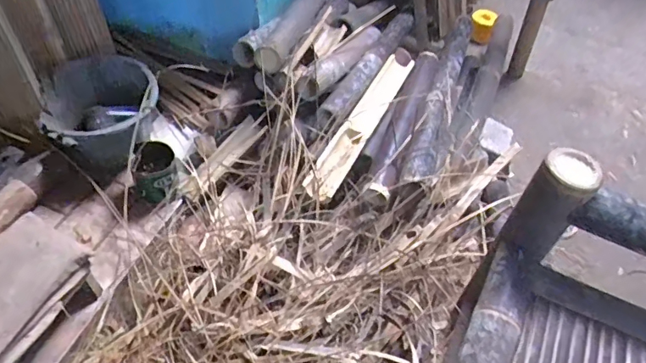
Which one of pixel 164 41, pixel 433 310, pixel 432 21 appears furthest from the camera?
pixel 432 21

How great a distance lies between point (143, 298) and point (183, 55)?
0.640 meters

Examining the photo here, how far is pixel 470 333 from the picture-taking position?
69.1 centimetres

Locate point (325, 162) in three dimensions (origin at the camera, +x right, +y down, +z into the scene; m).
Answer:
(0.006, -0.041, 1.063)

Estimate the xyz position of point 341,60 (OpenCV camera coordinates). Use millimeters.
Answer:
(42, -279, 1131)

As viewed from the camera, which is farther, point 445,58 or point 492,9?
point 492,9

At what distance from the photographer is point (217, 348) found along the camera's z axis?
2.868ft

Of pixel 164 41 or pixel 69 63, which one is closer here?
pixel 69 63

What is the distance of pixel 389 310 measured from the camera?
36.94 inches

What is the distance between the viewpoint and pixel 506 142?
1.261m

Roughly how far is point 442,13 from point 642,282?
0.932m

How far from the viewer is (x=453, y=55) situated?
4.231ft

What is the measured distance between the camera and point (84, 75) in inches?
44.81

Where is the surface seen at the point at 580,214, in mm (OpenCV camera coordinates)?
(361, 46, 687)

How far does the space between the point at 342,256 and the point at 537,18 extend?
858 mm

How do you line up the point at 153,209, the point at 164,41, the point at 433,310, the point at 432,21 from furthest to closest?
the point at 432,21
the point at 164,41
the point at 153,209
the point at 433,310

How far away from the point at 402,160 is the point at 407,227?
144mm

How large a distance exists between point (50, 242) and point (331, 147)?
57.1 centimetres

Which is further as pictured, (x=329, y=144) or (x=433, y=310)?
(x=329, y=144)

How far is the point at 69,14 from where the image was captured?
1105mm

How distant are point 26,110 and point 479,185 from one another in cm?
96.4

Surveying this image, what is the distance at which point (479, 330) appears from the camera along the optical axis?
689mm

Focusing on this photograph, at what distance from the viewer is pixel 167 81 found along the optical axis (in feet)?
4.135
